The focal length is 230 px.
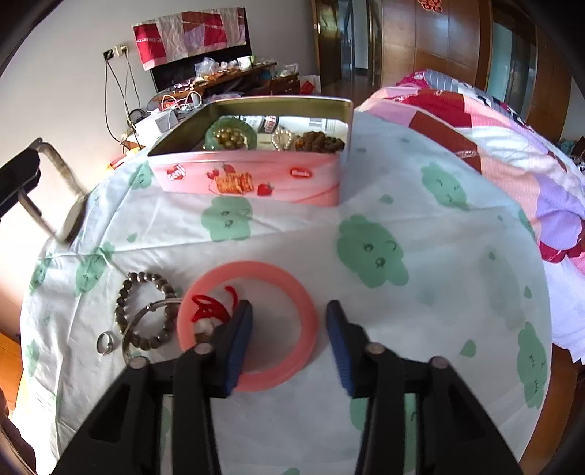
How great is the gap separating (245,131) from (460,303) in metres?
0.243

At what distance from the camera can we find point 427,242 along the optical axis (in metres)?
0.140

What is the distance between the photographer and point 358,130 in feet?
0.822

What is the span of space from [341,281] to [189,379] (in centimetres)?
10.2

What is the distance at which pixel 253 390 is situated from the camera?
3.83 inches

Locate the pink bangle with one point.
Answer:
(308, 323)

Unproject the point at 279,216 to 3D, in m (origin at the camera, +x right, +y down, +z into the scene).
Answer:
(-0.005, -0.025, 0.174)

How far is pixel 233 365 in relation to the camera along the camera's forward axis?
0.247 feet

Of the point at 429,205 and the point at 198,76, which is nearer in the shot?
the point at 429,205

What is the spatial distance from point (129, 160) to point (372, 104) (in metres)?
0.559

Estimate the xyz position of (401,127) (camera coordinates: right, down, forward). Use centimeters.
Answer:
(16.1, -16.8, 24.7)

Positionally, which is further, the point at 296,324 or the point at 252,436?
the point at 296,324

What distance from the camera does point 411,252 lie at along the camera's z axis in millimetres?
137

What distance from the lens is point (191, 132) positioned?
0.241m

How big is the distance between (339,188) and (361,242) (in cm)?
4.5

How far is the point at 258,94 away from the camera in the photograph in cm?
129.8

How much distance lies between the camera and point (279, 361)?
109 mm

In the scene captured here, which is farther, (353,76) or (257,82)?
(353,76)
